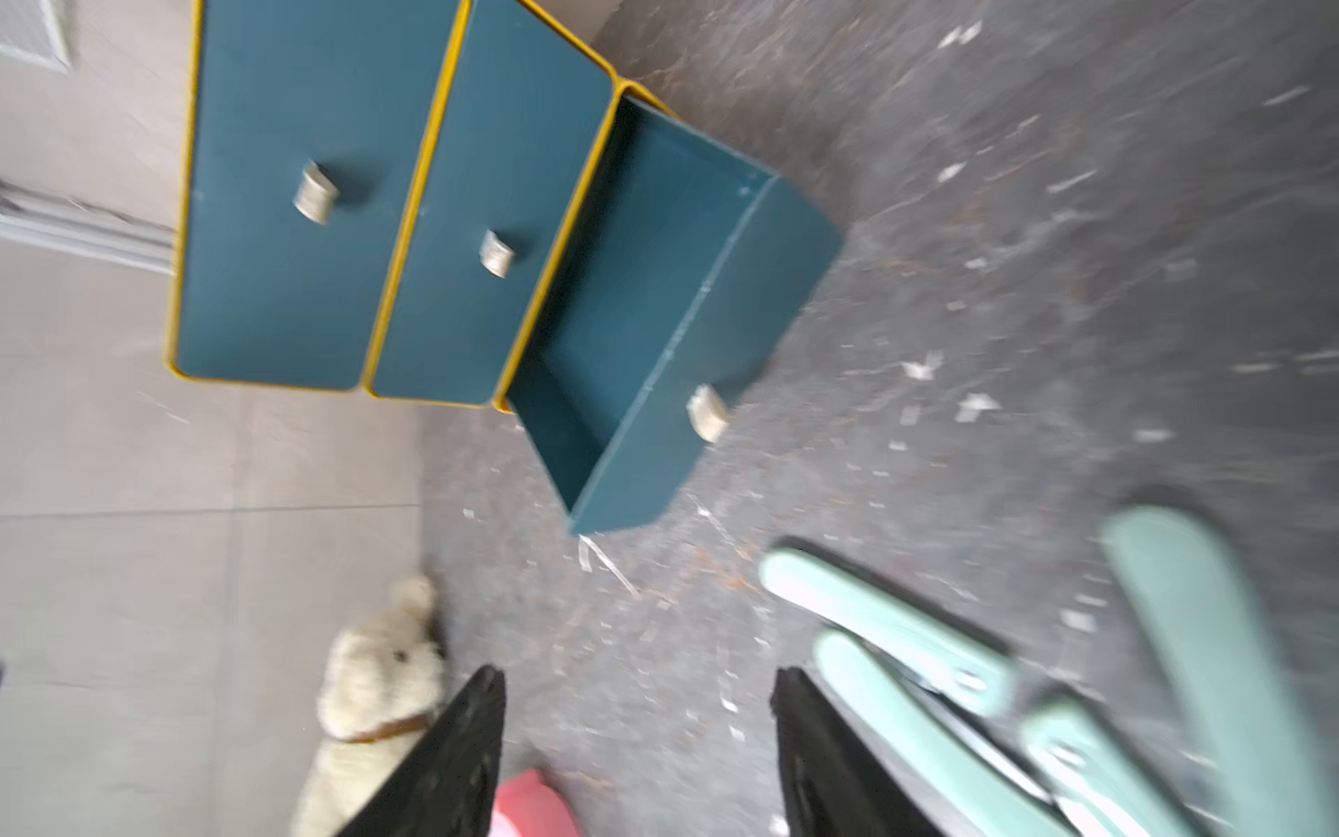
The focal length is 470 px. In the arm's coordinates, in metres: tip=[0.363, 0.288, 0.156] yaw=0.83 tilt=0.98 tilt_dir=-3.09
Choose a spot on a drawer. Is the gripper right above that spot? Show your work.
Drawer: at (532, 94)
Going straight down, the gripper lands at: (901, 596)
Offset right in the image ≈ -0.096 m
Offset up in the image ≈ 0.202 m
Image right, in the arm's axes = (cos(yaw), sin(yaw)) = (cos(0.83), sin(0.83)) = (0.675, 0.738)
Image up, in the arm's axes = (-sin(yaw), cos(yaw)) = (-0.738, 0.675)
Move = offset right * image right + offset up * image up = -0.096 * (0.675, 0.738) + 0.202 * (-0.738, 0.675) = (-0.214, 0.066) m
New position = tip + move = (0.363, 0.288) + (-0.214, 0.066) = (0.149, 0.354) m
Distance to move = sqrt((-0.214)^2 + 0.066^2) = 0.224 m
Lined up (within 0.02 m)? 0.224 >= 0.02, so no
